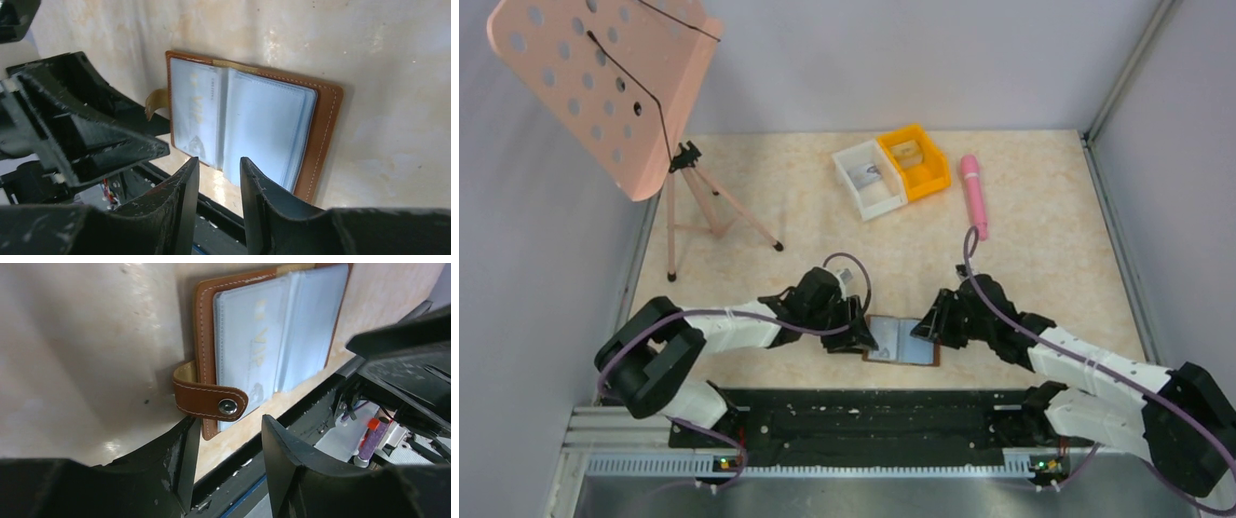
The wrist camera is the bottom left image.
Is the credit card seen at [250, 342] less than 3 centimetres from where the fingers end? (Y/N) N
